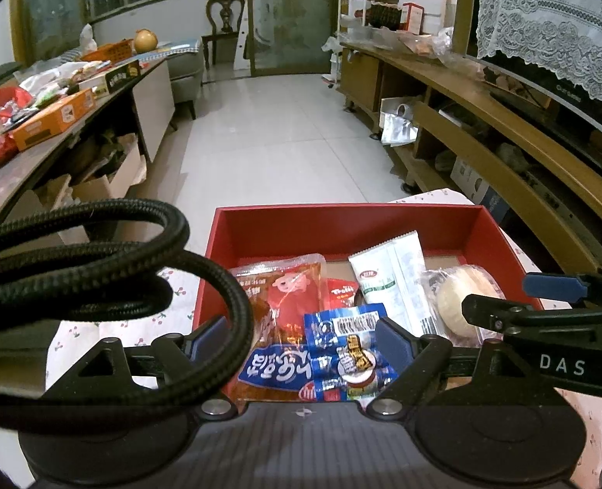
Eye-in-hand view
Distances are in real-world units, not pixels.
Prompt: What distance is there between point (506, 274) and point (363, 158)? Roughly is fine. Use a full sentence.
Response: Point (506, 274) and point (363, 158) are 35 in apart.

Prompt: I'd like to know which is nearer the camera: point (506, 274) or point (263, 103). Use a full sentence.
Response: Depth-wise, of point (506, 274) and point (263, 103), the nearer is point (506, 274).

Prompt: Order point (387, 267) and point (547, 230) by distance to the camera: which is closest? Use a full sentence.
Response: Between point (547, 230) and point (387, 267), the nearer to the camera turns out to be point (387, 267).

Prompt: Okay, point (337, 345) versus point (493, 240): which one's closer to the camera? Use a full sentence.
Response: In the depth comparison of point (337, 345) and point (493, 240), the closer one is point (337, 345).

